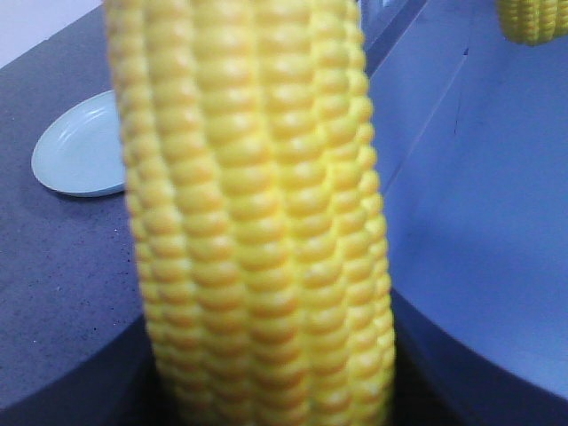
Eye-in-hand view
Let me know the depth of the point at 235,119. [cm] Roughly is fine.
7 centimeters.
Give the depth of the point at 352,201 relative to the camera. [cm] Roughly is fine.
8 centimeters.
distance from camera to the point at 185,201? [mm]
70 millimeters.
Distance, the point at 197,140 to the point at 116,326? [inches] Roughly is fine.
15 inches.
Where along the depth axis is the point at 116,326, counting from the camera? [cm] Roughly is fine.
39 centimeters.
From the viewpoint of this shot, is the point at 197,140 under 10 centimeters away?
Yes.
